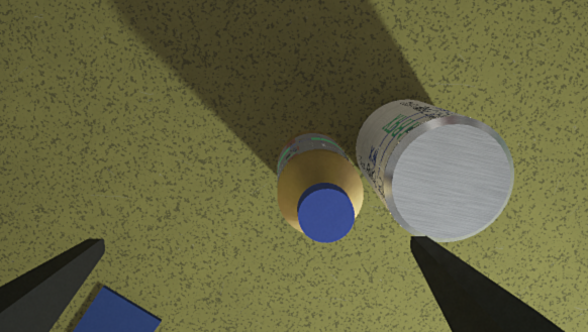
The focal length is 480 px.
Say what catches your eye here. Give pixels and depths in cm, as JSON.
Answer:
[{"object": "can", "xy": [435, 169], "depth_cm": 26.9}, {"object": "bottle", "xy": [317, 187], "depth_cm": 25.6}, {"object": "tile", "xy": [115, 327], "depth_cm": 40.2}]

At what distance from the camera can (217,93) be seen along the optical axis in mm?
365

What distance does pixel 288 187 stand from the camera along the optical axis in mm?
280

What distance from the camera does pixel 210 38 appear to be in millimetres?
356

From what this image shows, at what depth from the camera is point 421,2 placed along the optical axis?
35.5 cm

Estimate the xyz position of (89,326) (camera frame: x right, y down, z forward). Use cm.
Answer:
(-17.3, 13.6, 40.1)

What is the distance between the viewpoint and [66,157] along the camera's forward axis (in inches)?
14.66

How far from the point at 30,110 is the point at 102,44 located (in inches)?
3.00

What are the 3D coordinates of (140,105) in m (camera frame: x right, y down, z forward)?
(-0.117, -0.046, 0.365)

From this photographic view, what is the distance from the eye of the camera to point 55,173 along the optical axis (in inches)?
14.75

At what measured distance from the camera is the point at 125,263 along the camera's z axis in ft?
1.29

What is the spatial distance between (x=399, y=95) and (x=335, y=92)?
0.159 feet

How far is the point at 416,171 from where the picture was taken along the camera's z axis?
0.27m

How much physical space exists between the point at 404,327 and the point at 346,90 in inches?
8.23

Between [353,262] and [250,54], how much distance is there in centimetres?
18.7
